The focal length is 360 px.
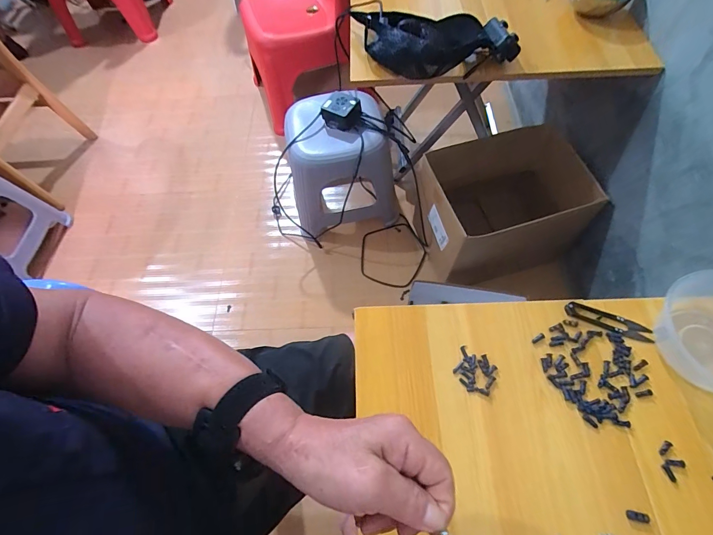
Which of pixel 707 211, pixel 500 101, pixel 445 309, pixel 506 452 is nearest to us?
pixel 506 452

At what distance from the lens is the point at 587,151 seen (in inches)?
35.79

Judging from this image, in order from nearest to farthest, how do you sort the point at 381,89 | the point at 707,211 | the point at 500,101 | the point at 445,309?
the point at 445,309 < the point at 707,211 < the point at 381,89 < the point at 500,101

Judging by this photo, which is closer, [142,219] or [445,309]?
[445,309]

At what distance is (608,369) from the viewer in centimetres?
42.5

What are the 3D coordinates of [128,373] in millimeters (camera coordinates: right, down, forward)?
(-169, 79, 269)

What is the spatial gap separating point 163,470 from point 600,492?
437mm

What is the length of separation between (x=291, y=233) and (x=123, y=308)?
88.5 cm

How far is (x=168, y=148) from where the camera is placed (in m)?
1.458

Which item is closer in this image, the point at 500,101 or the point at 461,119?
the point at 461,119

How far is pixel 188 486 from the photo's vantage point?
355 millimetres

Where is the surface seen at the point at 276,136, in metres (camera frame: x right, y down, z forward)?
(-0.318, -0.522, 1.448)

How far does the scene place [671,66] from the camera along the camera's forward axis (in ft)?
2.236

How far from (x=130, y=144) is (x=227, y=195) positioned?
21.55 inches

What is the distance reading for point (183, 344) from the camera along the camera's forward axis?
285mm

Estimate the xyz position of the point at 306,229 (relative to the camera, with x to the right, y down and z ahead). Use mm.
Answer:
(-155, -119, 1120)

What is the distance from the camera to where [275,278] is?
1108 millimetres

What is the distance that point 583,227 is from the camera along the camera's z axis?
93.0 cm

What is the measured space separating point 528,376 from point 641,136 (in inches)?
26.92

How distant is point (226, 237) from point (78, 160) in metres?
0.775

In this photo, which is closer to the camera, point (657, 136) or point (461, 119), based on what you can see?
point (657, 136)

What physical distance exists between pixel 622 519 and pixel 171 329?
463 millimetres

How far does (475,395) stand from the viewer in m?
0.423
